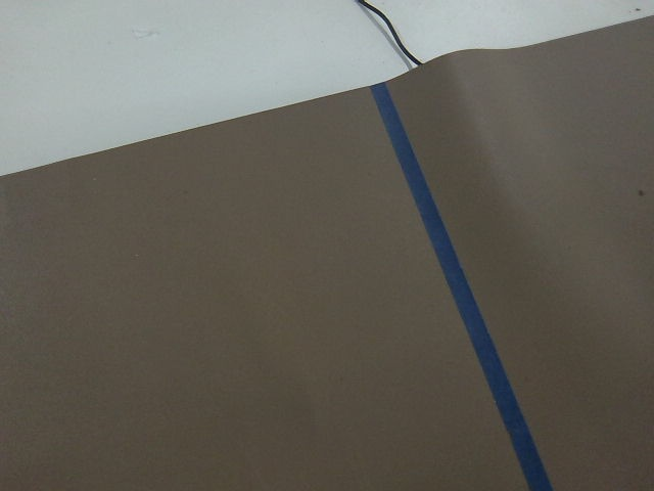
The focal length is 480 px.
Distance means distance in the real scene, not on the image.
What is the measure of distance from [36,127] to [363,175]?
0.312m

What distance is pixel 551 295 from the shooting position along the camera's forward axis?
251mm

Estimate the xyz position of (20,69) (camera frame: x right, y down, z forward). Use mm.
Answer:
(-283, -166, 437)

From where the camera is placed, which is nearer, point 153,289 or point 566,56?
point 153,289

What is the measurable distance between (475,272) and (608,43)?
188 mm

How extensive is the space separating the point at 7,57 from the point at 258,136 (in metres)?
0.318

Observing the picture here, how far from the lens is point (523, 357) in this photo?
24.0cm

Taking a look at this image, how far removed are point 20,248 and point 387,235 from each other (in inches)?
8.17

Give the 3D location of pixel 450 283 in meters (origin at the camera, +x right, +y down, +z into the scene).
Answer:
(0.066, 0.019, 0.255)

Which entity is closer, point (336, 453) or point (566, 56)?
point (336, 453)

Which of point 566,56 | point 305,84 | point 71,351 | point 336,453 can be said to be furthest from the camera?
point 305,84

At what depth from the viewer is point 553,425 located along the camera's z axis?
0.229m

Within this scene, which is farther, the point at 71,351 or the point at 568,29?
the point at 568,29

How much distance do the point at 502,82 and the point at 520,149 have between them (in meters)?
0.050

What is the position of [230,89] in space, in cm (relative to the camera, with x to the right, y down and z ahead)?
(-8.7, -14.3, 42.7)

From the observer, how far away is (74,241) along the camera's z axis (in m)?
0.269

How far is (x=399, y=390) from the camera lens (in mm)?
237

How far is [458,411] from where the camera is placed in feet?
0.763

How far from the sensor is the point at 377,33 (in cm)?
45.2

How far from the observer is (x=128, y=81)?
430mm

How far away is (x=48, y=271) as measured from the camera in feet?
0.864

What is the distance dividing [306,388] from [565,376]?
13.0 centimetres

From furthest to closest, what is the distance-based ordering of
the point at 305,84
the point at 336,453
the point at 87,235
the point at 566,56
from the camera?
the point at 305,84
the point at 566,56
the point at 87,235
the point at 336,453
